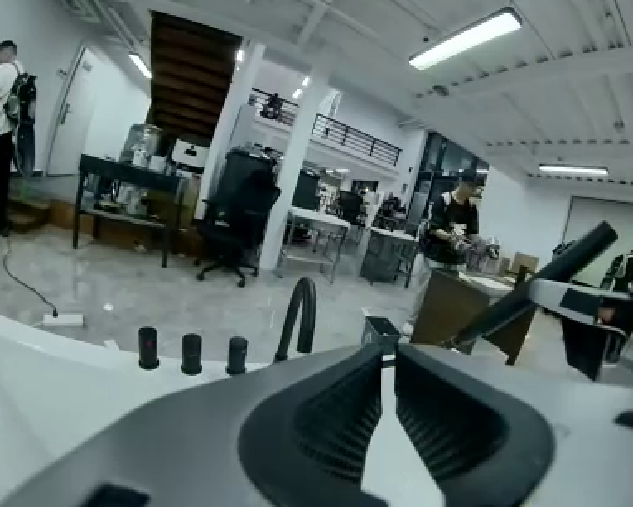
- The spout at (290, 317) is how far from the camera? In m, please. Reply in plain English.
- 0.61 m from the camera.
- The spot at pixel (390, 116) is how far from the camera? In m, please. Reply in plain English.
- 5.68 m from the camera.
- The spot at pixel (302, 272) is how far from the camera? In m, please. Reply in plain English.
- 3.43 m from the camera.
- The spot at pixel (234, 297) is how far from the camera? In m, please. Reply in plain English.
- 2.32 m from the camera.
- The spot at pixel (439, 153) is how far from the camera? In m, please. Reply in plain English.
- 5.05 m from the camera.
